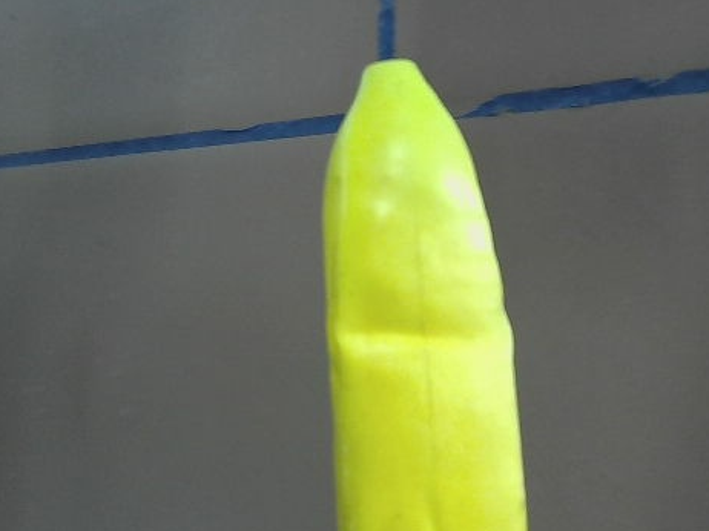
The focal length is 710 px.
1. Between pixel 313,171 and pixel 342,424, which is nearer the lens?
Pixel 342,424
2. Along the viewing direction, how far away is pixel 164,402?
43.6 cm
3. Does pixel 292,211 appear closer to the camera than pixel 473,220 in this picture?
No
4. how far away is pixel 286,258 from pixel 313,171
5.1 cm
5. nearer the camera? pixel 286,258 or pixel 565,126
Pixel 565,126
